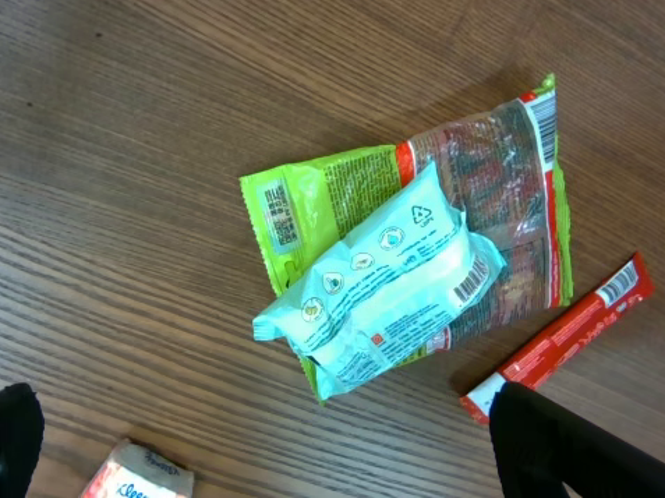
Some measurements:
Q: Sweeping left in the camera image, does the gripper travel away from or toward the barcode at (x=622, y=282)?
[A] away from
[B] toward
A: [A]
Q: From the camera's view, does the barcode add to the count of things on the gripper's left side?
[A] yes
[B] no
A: [B]
